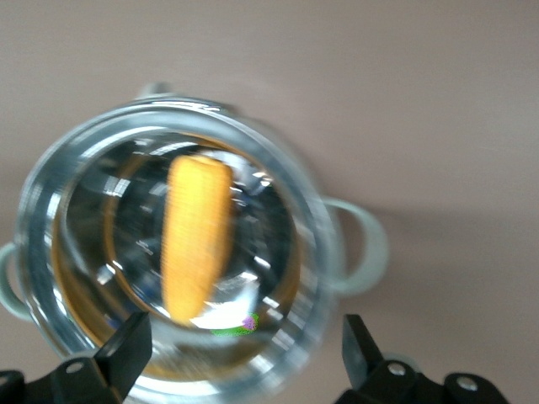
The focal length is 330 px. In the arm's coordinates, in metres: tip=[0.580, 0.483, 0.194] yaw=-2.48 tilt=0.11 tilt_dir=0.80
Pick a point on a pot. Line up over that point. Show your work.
Pot: pixel (324, 252)
Going straight down, the gripper lands at: (274, 248)
Error right in the picture: about 0.041 m
Error up in the picture: about 0.016 m
Picture right, in the arm's axes = (cos(yaw), sin(yaw)) = (cos(-2.48), sin(-2.48)) = (-0.789, -0.614)
Picture up, in the arm's axes = (-sin(yaw), cos(yaw)) = (0.614, -0.789)
Move = error right * picture right + error up * picture up = 0.041 * (-0.789, -0.614) + 0.016 * (0.614, -0.789) = (-0.023, -0.038) m
Target = tip + move = (0.580, 0.483) + (-0.023, -0.038) = (0.557, 0.445) m
Distance to move = sqrt((-0.023)^2 + (-0.038)^2) = 0.044 m
Already lined up (within 0.02 m)? 0.044 >= 0.02, so no
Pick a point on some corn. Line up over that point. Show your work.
Corn: pixel (195, 241)
Going straight down, the gripper lands at: (274, 248)
Error right in the picture: about -0.065 m
Error up in the picture: about 0.013 m
Picture right, in the arm's axes = (cos(yaw), sin(yaw)) = (cos(-2.48), sin(-2.48)) = (-0.789, -0.614)
Picture up, in the arm's axes = (-sin(yaw), cos(yaw)) = (0.614, -0.789)
Move = error right * picture right + error up * picture up = -0.065 * (-0.789, -0.614) + 0.013 * (0.614, -0.789) = (0.059, 0.030) m
Target = tip + move = (0.580, 0.483) + (0.059, 0.030) = (0.639, 0.513) m
Distance to move = sqrt(0.059^2 + 0.030^2) = 0.066 m
Already lined up (within 0.02 m)? 0.066 >= 0.02, so no
